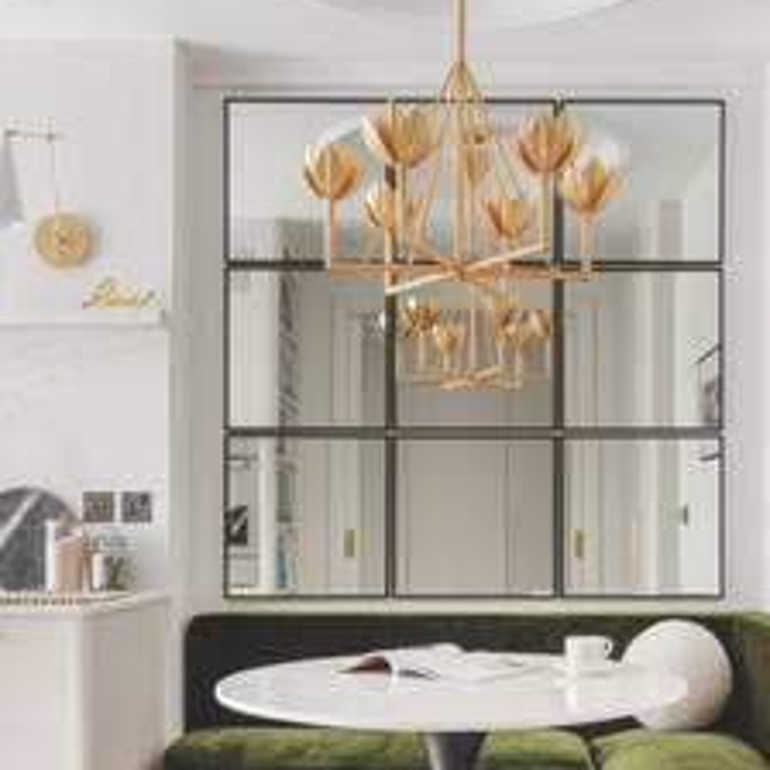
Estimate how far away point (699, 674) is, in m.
2.990
